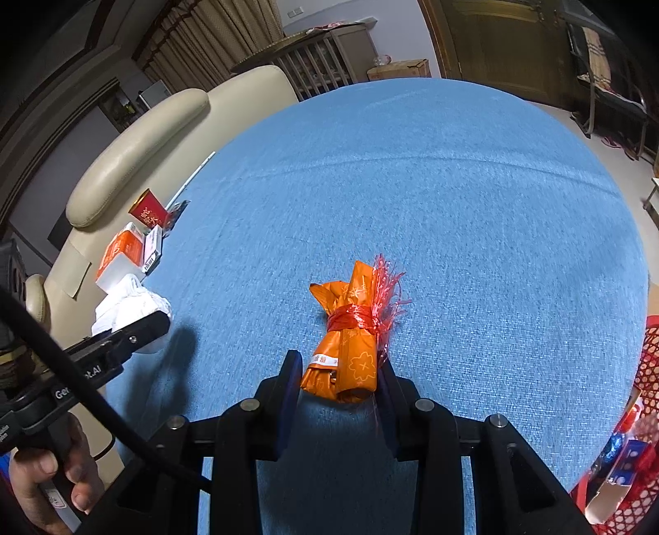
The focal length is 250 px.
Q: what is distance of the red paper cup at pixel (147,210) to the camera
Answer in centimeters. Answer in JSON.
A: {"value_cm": 40}
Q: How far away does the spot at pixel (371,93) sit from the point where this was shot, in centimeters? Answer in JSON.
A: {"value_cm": 41}
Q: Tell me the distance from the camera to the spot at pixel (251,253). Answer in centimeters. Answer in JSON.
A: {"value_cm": 25}
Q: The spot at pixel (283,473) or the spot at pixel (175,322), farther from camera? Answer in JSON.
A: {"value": "spot at pixel (175,322)"}
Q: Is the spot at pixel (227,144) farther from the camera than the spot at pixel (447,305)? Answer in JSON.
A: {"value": true}
